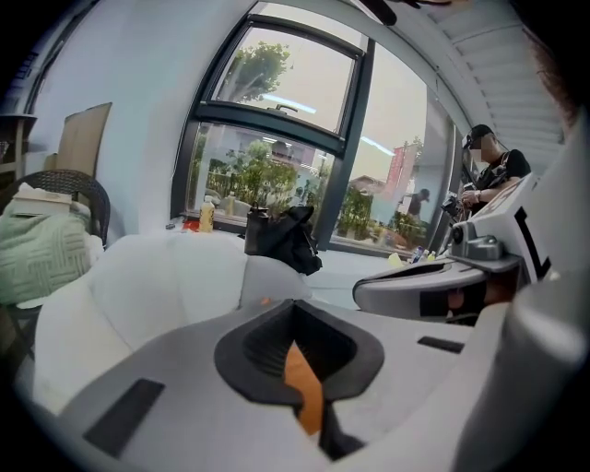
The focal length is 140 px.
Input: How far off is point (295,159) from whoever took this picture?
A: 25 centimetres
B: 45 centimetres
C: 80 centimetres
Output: C
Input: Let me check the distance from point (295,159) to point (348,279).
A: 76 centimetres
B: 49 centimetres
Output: A
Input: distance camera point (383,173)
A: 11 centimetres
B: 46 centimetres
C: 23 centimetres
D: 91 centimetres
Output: D
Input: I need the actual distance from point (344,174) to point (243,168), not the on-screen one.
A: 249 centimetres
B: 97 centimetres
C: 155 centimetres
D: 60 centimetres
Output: D
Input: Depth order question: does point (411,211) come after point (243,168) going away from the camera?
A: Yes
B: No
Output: A
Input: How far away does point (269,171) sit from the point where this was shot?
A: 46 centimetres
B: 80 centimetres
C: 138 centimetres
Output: B
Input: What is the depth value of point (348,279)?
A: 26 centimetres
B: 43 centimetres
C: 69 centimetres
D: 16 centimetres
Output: C
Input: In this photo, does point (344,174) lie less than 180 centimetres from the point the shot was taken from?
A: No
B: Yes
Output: B
